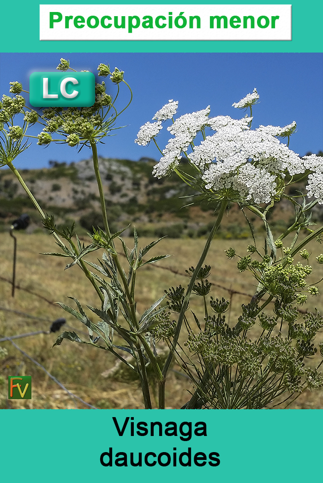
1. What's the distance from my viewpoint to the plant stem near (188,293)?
Around 35.8 centimetres.
